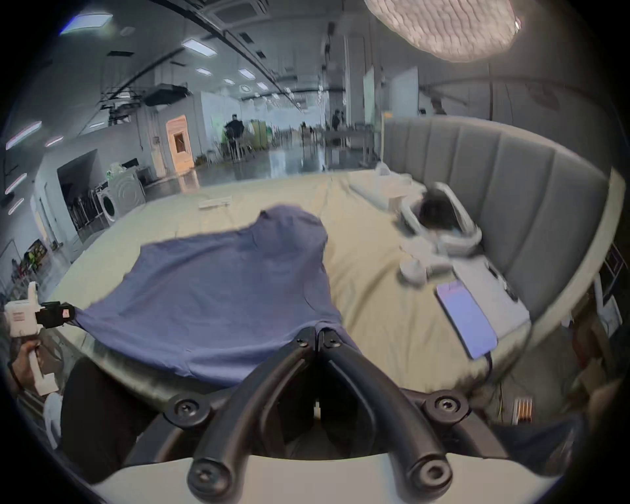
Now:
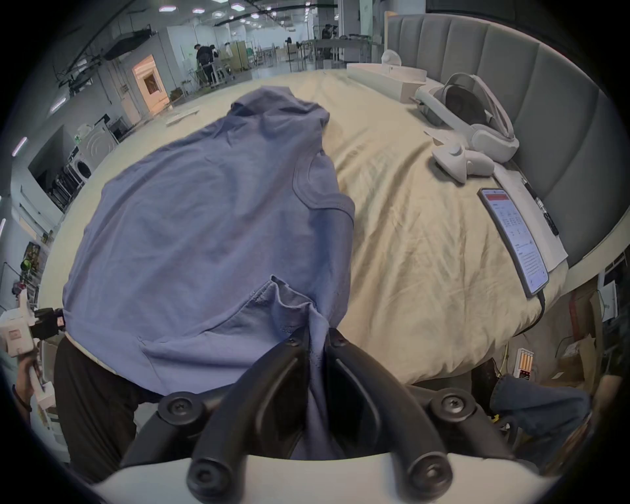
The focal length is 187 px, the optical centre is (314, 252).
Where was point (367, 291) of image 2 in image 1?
hidden
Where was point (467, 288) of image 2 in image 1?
[409, 362]
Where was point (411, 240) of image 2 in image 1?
[372, 334]
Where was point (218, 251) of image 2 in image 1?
[255, 335]
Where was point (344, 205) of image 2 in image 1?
[331, 316]
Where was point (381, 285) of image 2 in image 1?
hidden
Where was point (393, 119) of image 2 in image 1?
[377, 236]
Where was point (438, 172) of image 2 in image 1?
[402, 282]
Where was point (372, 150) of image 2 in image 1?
[356, 270]
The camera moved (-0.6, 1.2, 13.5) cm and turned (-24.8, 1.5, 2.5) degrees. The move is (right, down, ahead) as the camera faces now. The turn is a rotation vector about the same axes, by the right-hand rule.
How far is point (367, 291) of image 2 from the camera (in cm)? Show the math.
Match in image 1: hidden, so can't triangulate
Estimated depth ≈ 14.3 cm
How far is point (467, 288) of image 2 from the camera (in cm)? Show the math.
Match in image 1: (409, 362)
Lens distortion: too large to triangulate
Estimated depth ≈ 13.6 cm
